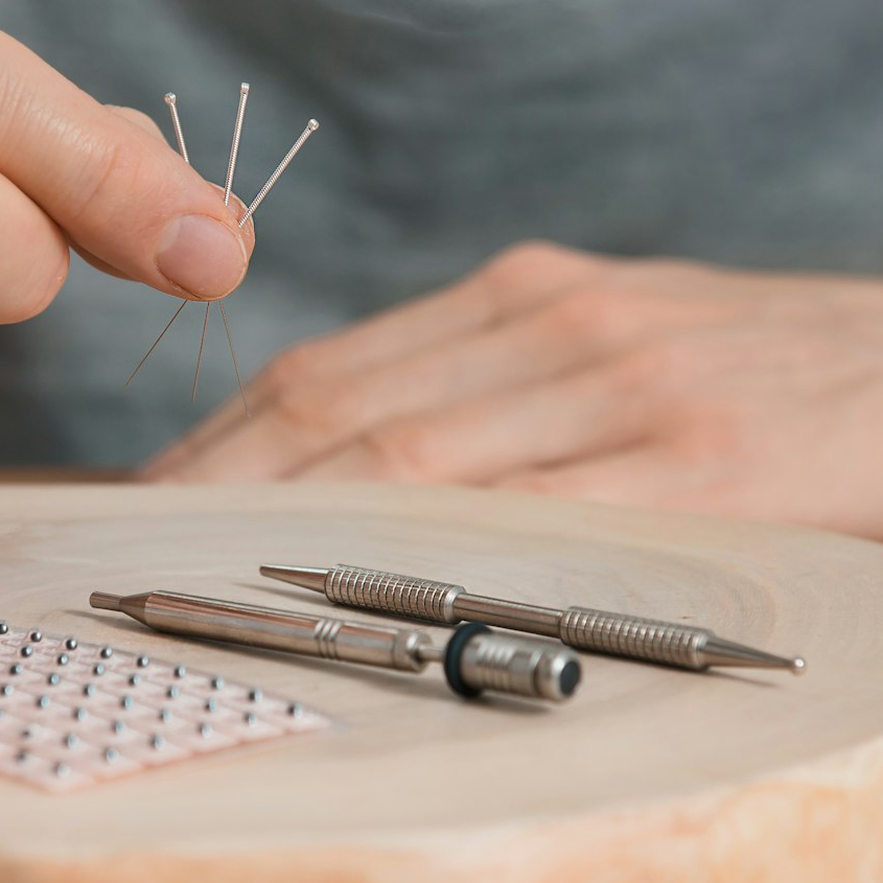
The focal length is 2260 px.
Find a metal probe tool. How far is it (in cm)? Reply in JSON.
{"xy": [535, 621], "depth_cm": 34.7}
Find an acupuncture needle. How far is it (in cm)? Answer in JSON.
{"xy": [224, 205], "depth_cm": 35.0}
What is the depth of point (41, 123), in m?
0.337
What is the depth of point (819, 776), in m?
0.293
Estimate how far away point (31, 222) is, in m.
0.341
